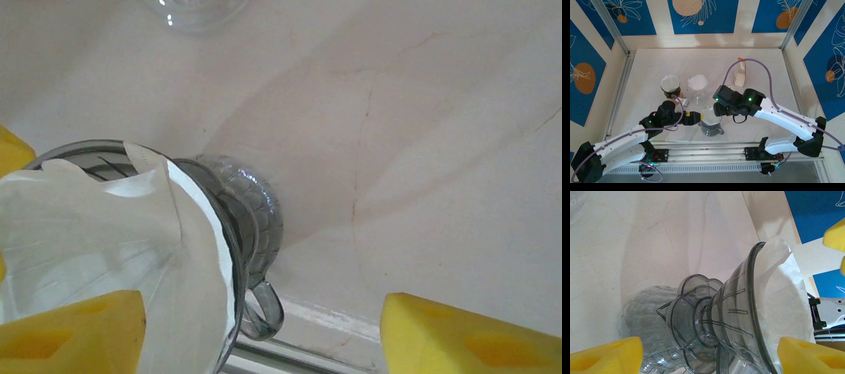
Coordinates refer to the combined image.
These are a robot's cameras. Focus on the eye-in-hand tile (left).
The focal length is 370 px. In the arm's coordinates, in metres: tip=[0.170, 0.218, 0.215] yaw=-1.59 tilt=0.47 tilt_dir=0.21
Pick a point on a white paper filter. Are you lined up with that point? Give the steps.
White paper filter: at (99, 234)
Spot straight below the gripper: (291, 216)
Error right in the image ≈ -0.068 m
Error up in the image ≈ 0.011 m, after correcting for the viewing angle (in raw pixels, the point is below the landing spot)
Image right, in the arm's axes = (cos(yaw), sin(yaw)) = (cos(-1.59), sin(-1.59)) = (-0.019, -1.000)
Image up, in the arm's axes = (-sin(yaw), cos(yaw)) = (1.000, -0.019)
Move = error right · image right + error up · image up = -0.068 · (-0.019, -1.000) + 0.011 · (1.000, -0.019) = (0.012, 0.068) m
Target = tip + move = (0.170, 0.218) + (0.012, 0.068) = (0.182, 0.286) m
Distance to move = √(0.012² + 0.068²) = 0.069 m
Lined up (within 0.02 m)? 0.069 ≥ 0.02, so no
